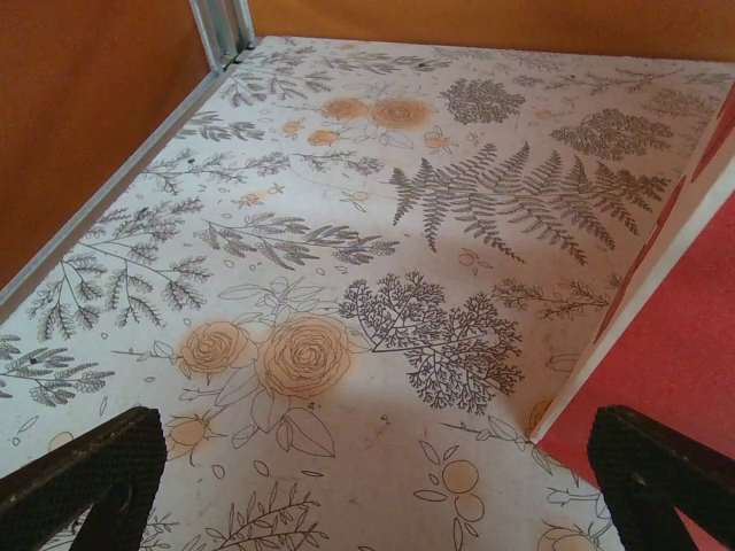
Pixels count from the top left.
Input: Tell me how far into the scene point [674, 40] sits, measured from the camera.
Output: 36.3 centimetres
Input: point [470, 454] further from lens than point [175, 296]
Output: No
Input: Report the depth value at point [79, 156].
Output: 31.2 centimetres
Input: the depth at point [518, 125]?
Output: 29.3 centimetres
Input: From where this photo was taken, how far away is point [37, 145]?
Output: 28.1 centimetres
